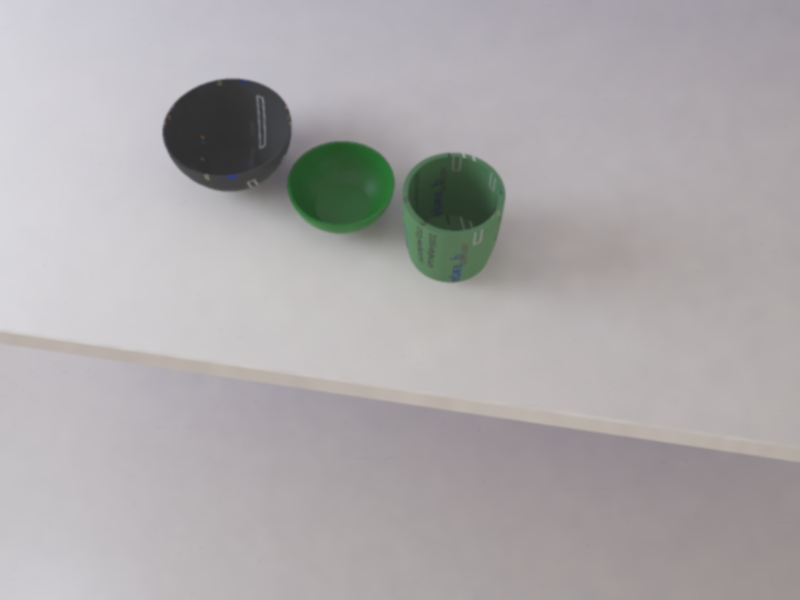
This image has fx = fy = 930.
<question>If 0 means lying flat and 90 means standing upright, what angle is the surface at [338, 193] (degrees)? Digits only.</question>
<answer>0</answer>
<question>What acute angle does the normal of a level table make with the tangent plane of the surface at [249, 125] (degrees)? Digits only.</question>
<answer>39</answer>
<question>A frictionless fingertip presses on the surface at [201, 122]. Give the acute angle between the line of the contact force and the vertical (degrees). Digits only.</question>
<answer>59</answer>
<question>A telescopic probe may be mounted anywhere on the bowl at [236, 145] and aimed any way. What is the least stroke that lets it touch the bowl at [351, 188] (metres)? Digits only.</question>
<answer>0.010</answer>
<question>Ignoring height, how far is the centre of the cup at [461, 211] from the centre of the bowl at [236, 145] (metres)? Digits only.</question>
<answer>0.226</answer>
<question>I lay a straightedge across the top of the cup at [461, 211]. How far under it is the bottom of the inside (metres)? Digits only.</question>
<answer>0.081</answer>
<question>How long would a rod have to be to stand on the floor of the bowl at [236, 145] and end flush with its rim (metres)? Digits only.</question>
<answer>0.060</answer>
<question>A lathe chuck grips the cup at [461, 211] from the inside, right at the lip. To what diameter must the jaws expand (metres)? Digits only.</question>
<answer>0.079</answer>
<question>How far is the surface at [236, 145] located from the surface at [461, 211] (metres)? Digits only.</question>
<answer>0.237</answer>
